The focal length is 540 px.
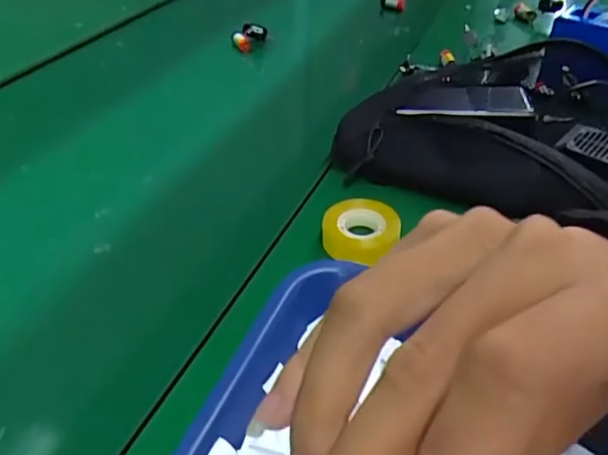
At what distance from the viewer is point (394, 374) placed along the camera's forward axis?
0.126 m

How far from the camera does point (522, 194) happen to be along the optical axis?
43.4 cm

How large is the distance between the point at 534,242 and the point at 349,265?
0.214 m

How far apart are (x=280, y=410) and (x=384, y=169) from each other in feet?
1.074

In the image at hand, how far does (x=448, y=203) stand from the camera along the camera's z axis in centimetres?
45.6

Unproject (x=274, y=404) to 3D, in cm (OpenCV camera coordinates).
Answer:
(-0.9, 5.3, 16.1)

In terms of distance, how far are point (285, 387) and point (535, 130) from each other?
1.341 feet

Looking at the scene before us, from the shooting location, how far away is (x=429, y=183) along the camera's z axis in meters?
0.455

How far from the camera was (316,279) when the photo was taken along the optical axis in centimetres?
34.1

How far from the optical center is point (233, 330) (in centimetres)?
34.9

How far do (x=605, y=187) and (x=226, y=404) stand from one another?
12.19 inches

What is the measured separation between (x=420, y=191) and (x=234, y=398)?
0.836 feet

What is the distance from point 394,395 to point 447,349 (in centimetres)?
1.6

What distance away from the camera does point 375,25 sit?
2.829 feet

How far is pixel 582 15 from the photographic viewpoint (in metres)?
0.579

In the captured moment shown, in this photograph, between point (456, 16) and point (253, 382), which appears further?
point (456, 16)

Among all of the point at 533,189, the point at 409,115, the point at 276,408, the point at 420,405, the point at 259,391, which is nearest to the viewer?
the point at 420,405

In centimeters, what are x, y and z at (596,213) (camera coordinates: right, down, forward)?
(12.1, -0.6, 22.1)

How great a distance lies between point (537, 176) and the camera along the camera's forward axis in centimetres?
41.4

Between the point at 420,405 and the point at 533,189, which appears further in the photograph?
the point at 533,189

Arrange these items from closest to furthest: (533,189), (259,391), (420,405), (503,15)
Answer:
(420,405), (259,391), (533,189), (503,15)

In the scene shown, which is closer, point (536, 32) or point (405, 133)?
point (405, 133)

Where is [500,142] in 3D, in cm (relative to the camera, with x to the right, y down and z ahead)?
(15.5, -6.7, 42.0)
